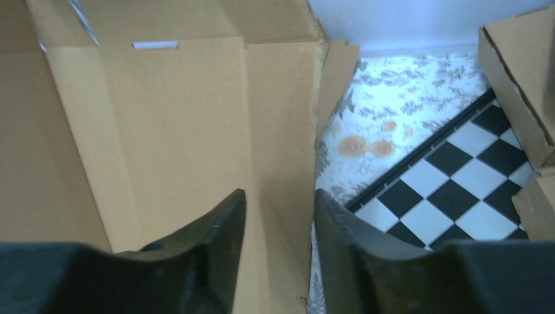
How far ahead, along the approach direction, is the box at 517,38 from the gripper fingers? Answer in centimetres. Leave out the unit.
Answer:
21.2
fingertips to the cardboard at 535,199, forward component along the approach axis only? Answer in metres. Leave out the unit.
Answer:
0.042
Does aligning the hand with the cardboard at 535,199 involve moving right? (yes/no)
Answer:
yes
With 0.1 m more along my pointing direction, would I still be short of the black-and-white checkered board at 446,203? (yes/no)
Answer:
no
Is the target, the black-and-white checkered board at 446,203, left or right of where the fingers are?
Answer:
right
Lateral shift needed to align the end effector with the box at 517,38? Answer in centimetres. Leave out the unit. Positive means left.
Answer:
-25.5
